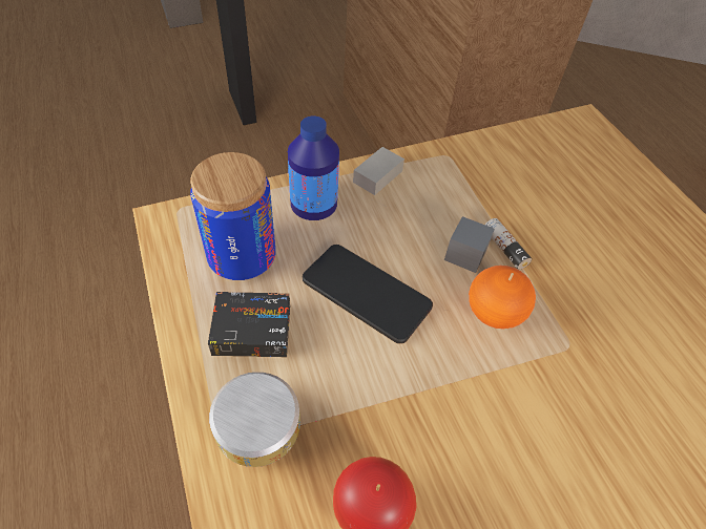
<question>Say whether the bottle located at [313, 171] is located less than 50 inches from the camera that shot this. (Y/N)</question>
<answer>Y.</answer>
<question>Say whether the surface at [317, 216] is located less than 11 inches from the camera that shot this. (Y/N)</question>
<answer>N.</answer>
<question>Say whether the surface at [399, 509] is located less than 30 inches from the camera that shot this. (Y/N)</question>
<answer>Y.</answer>
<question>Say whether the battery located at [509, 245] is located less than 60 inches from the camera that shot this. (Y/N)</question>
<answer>Y.</answer>
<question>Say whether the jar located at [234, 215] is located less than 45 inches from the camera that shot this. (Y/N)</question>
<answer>Y.</answer>
